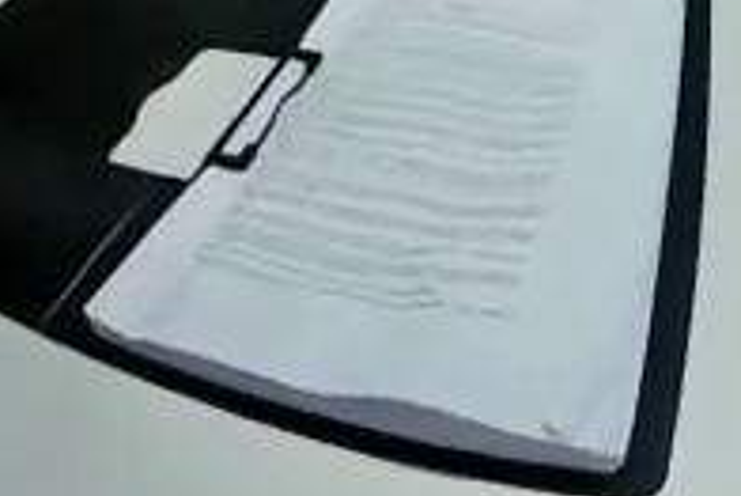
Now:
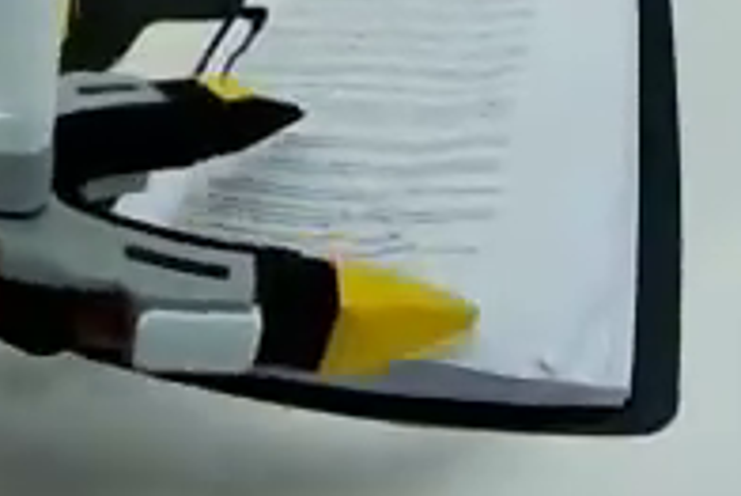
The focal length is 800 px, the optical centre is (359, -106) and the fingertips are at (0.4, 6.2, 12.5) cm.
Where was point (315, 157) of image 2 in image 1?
[354, 205]
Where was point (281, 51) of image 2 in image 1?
[332, 98]
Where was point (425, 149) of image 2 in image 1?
[461, 212]
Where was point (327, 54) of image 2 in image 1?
[375, 107]
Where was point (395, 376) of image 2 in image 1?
[408, 422]
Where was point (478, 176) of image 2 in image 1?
[509, 243]
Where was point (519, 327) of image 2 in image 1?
[531, 390]
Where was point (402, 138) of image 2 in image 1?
[440, 198]
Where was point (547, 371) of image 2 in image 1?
[552, 434]
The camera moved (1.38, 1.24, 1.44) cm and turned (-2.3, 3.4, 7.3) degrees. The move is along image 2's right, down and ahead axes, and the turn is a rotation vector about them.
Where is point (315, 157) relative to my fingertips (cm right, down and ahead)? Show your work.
Same point in image 1: (354, 205)
Lens distortion: too large to triangulate
Depth ≈ 31.8 cm
Right of the camera ≈ -1.8 cm
Down from the camera ≈ 10.9 cm
From the fingertips = (right, down, depth) - fingertips = (-1.8, 10.9, 31.8) - (0.4, 6.2, 12.5) = (-2.2, 4.7, 19.3) cm
Between the fingers? no
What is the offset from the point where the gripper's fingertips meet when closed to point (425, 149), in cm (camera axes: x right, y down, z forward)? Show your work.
Same point in image 1: (461, 212)
Lens distortion: too large to triangulate
Depth ≈ 30.8 cm
Right of the camera ≈ 2.6 cm
Down from the camera ≈ 10.2 cm
From the fingertips = (right, down, depth) - fingertips = (2.6, 10.2, 30.8) - (0.4, 6.2, 12.5) = (2.2, 4.0, 18.3) cm
Between the fingers? no
